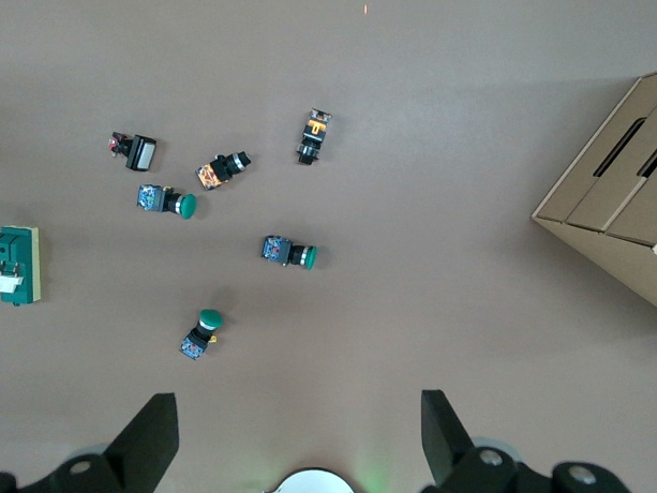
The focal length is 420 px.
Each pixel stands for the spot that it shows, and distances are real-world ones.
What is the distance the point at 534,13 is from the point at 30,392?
997mm

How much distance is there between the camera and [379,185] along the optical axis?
623 millimetres

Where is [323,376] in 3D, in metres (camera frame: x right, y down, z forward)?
(-0.009, 0.215, 0.685)

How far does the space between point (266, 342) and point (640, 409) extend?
2.048 feet

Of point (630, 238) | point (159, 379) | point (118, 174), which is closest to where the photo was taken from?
point (630, 238)

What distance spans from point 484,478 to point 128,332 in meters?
0.70

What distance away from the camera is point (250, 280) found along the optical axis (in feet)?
2.16

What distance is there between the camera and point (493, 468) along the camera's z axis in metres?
0.10

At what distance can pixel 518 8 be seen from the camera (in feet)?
1.87

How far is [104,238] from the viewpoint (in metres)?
0.65

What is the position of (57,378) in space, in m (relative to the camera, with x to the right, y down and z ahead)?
(-0.465, 0.227, 0.702)

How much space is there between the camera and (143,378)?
69.7 centimetres

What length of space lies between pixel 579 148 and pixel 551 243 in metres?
0.14

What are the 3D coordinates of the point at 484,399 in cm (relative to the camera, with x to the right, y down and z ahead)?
(25.9, 25.3, 68.2)

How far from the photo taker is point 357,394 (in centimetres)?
68.9

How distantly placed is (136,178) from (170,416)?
56.8 cm

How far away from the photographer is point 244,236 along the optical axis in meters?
0.65

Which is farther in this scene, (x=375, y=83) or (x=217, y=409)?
(x=217, y=409)

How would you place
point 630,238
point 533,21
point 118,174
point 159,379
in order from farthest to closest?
1. point 159,379
2. point 118,174
3. point 533,21
4. point 630,238

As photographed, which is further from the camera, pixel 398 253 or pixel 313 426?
pixel 313 426

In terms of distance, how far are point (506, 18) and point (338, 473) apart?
2.501 feet

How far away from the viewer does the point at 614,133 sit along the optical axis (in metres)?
0.55

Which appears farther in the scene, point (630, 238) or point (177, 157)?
point (177, 157)
